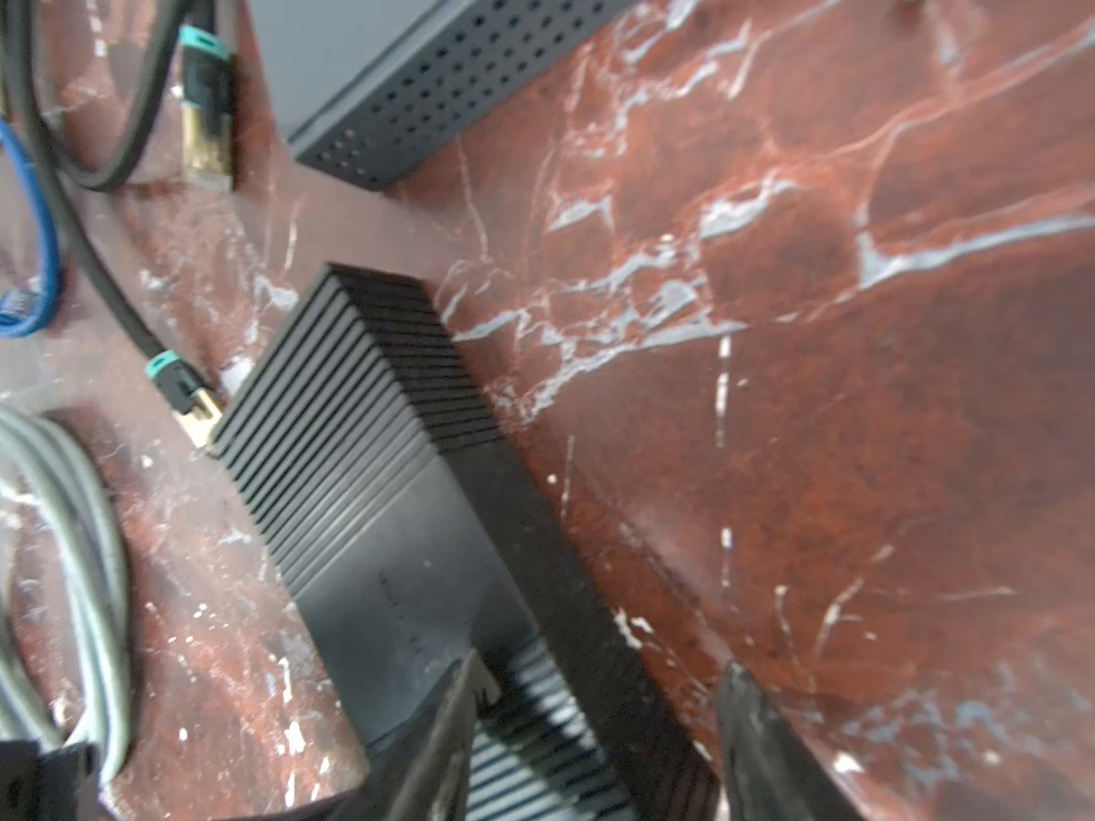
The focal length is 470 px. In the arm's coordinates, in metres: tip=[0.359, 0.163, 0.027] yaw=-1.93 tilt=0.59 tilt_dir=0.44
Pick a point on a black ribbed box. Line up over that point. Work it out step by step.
Black ribbed box: pixel (427, 560)
Spot straight below the gripper: (586, 682)
Offset right in the picture ≈ -0.035 m
Offset up in the picture ≈ 0.021 m
Picture right, in the arm's axes = (cos(yaw), sin(yaw)) = (cos(-1.93), sin(-1.93)) = (-0.352, -0.936)
Picture up, in the arm's axes = (-sin(yaw), cos(yaw)) = (0.936, -0.352)
Move = offset right × picture right + offset up × picture up = -0.035 × (-0.352, -0.936) + 0.021 × (0.936, -0.352) = (0.032, 0.025) m
Goal = tip + move = (0.359, 0.163) + (0.032, 0.025) = (0.391, 0.188) m
Distance to move = √(0.032² + 0.025²) = 0.041 m
Lined up already (within 0.02 m)? 0.041 ≥ 0.02, so no
